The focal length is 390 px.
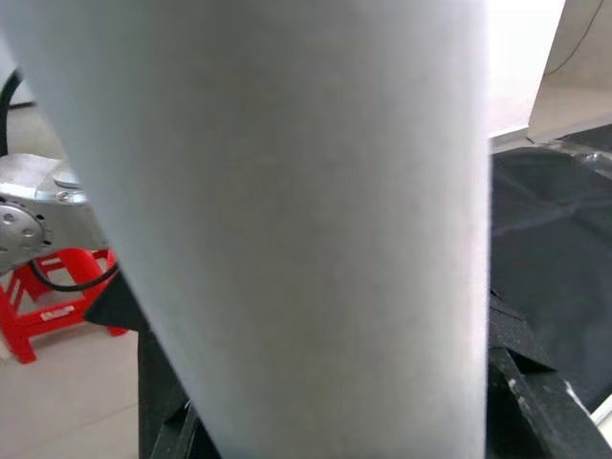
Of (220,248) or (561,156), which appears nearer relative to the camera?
(220,248)

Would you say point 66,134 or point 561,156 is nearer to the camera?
point 66,134

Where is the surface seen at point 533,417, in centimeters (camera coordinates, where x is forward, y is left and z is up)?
(5.9, -3.4, -2.9)

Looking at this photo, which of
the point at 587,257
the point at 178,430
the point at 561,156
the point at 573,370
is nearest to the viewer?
the point at 178,430

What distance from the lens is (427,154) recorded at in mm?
46

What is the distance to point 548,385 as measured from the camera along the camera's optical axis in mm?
63

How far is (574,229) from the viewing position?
1.308ft

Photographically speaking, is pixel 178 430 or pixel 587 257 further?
pixel 587 257

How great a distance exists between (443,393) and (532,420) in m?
0.01

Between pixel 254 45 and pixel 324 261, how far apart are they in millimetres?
26

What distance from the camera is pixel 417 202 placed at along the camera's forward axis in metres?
0.05

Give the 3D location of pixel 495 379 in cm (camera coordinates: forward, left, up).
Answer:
(6.4, -3.2, -2.6)

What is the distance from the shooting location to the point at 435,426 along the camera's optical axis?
2.37 inches

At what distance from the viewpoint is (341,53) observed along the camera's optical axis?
1.58 inches

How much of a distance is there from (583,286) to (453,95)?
14.50 inches

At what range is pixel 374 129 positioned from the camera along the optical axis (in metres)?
0.04

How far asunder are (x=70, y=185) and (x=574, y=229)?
458 mm

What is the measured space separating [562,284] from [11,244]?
1.394 ft

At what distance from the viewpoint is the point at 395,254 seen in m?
0.05

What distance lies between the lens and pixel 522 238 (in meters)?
0.38

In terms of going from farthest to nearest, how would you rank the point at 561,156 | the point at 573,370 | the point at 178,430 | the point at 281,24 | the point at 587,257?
the point at 561,156 → the point at 587,257 → the point at 573,370 → the point at 178,430 → the point at 281,24

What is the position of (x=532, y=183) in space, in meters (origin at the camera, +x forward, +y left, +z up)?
(0.479, -0.279, 0.050)
